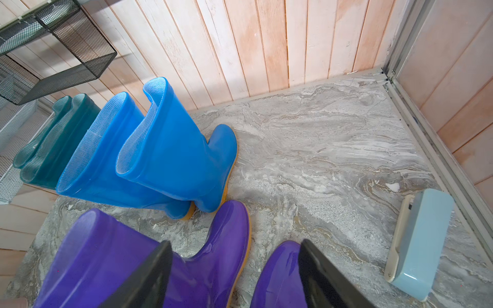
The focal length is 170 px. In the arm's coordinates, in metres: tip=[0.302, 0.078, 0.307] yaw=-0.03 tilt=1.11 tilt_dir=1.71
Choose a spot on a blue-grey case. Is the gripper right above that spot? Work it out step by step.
Blue-grey case: pixel (418, 245)
Spot straight below the gripper: (284, 272)
Gap right in the picture ≈ 0.194 m
Gap up in the picture ≈ 0.030 m
Picture right, in the arm's axes = (cos(yaw), sin(yaw)) = (cos(-0.03), sin(-0.03)) = (1.000, -0.030)
Picture up, in the arm's axes = (-sin(yaw), cos(yaw)) = (0.030, 1.000)
Move = gap right × picture right + gap up × picture up = 0.194 × (1.000, -0.030) + 0.030 × (0.030, 1.000) = (0.195, 0.024) m
New position = tip + move = (0.302, 0.078) + (0.195, 0.024) = (0.497, 0.102) m
Distance to move = √(0.195² + 0.024²) = 0.196 m
Lined up (within 0.02 m)? 0.196 ≥ 0.02, so no
